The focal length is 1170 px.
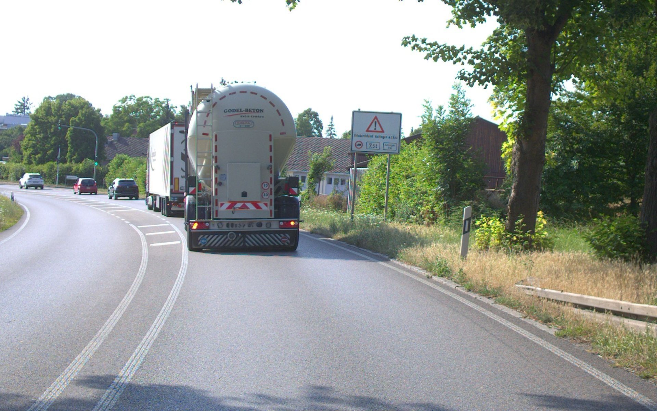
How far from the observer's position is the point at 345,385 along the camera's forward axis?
8961 mm

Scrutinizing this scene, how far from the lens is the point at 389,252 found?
83.4 ft

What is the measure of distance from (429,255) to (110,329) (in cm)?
998

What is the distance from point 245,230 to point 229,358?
50.3ft

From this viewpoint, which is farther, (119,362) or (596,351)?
(596,351)

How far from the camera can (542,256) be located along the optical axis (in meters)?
19.4

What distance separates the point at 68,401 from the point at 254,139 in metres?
17.9

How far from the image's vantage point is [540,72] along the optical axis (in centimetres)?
2051

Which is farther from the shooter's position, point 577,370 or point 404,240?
point 404,240

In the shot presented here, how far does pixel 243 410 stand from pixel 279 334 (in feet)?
12.8

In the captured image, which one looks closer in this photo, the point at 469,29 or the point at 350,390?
the point at 350,390

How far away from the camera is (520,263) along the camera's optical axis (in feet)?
59.2

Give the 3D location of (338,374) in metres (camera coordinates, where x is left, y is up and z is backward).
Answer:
(-0.10, -1.39, -9.54)

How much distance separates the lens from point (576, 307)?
518 inches

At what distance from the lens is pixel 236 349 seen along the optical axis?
1084cm

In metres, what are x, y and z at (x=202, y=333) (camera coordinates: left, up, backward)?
(1.26, -1.34, -11.96)

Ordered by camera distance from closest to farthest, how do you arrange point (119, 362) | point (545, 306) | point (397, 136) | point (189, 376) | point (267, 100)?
point (189, 376)
point (119, 362)
point (545, 306)
point (267, 100)
point (397, 136)

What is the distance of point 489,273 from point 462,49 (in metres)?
4.91

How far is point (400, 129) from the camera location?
1389 inches

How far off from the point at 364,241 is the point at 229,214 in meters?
4.82

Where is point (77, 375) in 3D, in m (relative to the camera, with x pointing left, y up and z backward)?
(1.98, -1.38, -9.36)

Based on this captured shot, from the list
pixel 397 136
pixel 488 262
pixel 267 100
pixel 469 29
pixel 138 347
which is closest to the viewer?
pixel 138 347

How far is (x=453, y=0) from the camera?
70.2 ft
